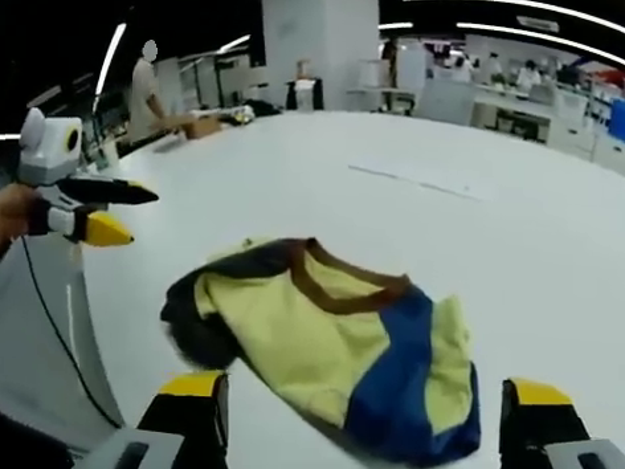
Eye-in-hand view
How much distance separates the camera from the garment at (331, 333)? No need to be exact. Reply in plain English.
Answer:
9 in, roughly.
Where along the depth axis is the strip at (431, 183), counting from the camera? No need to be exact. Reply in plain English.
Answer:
19 in or so.
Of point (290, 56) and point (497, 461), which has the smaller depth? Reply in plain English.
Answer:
point (497, 461)
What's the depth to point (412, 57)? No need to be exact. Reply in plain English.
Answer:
Estimated at 79 in.
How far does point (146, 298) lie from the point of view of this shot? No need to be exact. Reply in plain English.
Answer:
That's 13 in.
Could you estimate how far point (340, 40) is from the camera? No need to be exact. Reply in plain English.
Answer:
Looks like 99 in.
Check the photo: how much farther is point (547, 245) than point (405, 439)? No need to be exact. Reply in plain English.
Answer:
It's 7 in farther away.
